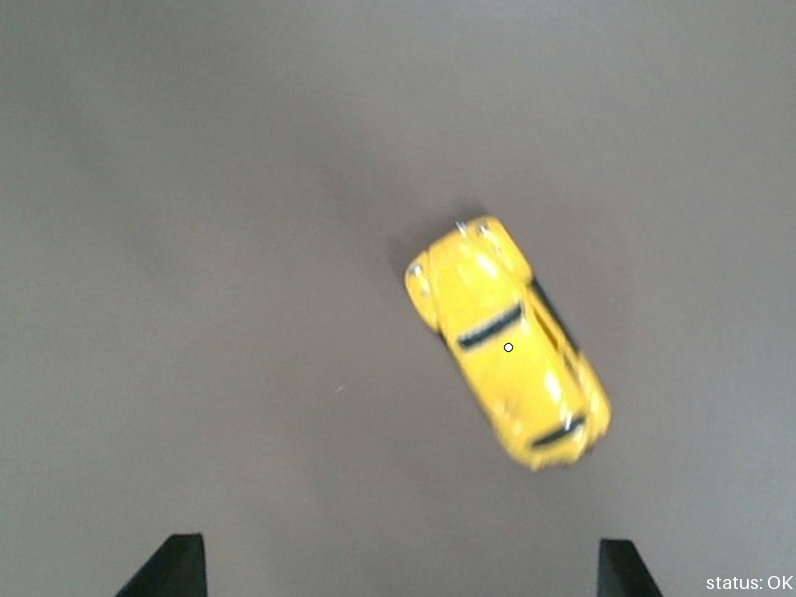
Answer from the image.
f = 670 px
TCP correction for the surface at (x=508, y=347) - Right 3.3 centimetres, up 3.5 centimetres
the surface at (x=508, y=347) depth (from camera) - 25.1 centimetres
